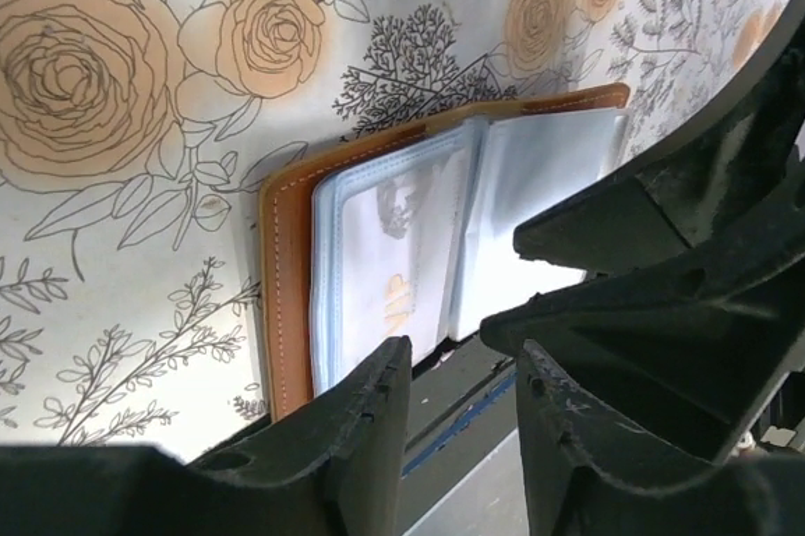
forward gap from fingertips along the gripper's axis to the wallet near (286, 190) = 0.03 meters
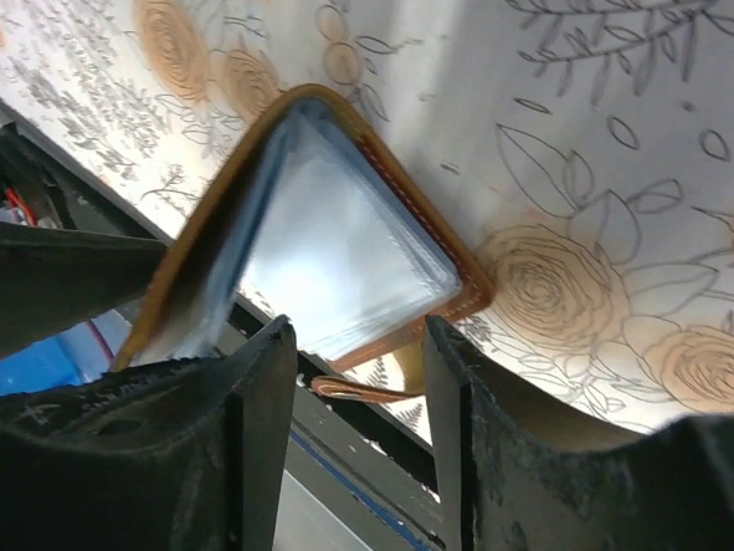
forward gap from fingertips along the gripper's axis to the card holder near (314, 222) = 0.05 meters
